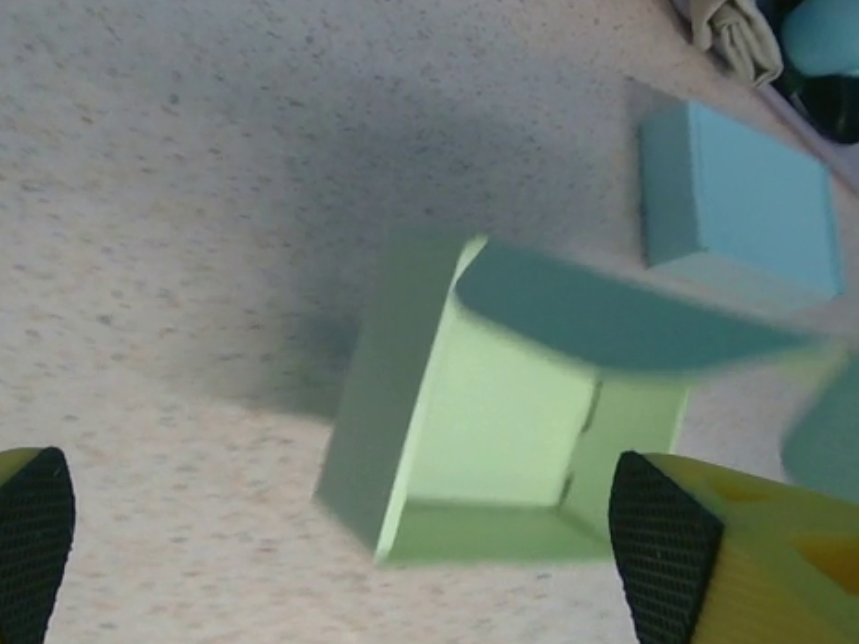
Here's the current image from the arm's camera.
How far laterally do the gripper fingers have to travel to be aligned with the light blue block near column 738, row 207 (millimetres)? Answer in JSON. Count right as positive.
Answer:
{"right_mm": 254}
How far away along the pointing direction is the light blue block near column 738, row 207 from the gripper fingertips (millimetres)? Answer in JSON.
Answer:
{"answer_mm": 350}
